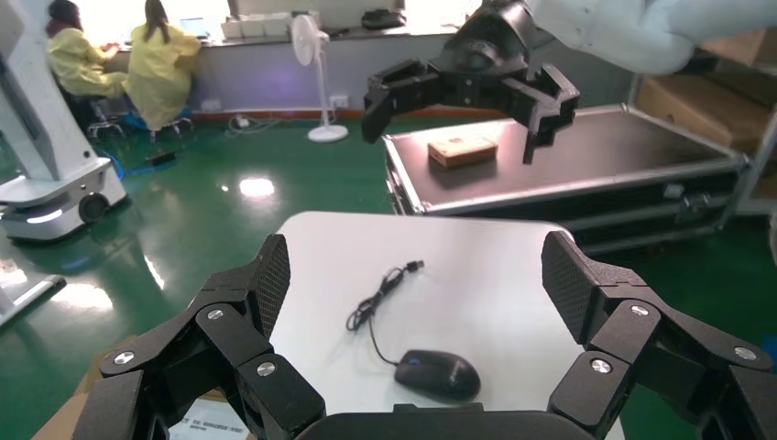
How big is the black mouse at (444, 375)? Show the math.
Physical size ≈ 11.0 cm
Opposite edges: (398, 364), (480, 384)
Size in pixels = √((480 - 398)² + (384 - 364)²) = 84 px
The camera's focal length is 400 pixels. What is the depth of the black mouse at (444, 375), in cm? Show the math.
Depth = focal length × physical size / size in pixels = 400 × 11.0 / 84 = 52.4 cm
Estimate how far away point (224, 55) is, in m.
3.567
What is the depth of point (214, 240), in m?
2.254
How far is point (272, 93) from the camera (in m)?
3.745
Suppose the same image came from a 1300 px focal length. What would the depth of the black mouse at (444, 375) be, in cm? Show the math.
Depth = focal length × physical size / size in pixels = 1300 × 11.0 / 84 = 170.2 cm
